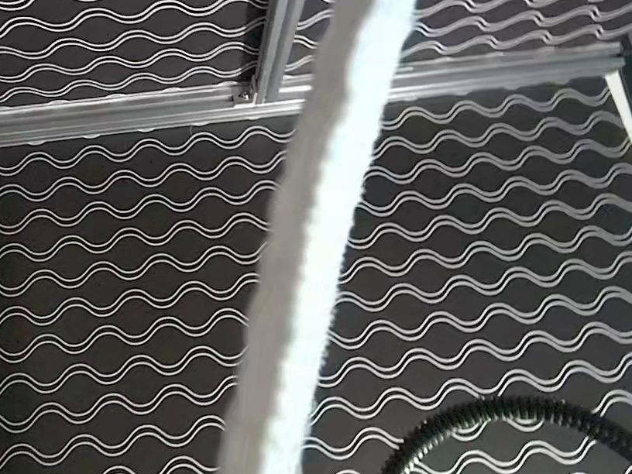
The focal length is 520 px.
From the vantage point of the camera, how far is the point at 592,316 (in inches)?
31.25

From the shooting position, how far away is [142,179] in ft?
2.355

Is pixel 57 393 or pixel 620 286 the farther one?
pixel 620 286

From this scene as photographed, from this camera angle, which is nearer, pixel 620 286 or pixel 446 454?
pixel 446 454

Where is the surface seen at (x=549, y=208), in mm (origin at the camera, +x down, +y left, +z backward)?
(-35, -320, -825)

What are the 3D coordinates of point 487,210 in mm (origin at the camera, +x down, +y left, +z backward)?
(-34, -232, -805)

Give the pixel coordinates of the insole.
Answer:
[317, 221]

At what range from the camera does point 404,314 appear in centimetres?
74.0

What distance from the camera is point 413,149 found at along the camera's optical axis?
2.650ft

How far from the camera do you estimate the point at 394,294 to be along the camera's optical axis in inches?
29.29

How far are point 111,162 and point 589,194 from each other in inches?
27.18

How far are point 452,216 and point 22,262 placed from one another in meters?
0.603

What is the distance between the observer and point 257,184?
2.470 ft

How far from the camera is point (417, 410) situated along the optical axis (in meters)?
0.711

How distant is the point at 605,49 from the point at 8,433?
99.0cm

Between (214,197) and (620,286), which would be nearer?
(214,197)

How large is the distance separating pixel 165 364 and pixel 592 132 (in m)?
0.703

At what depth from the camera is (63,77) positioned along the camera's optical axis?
631 millimetres
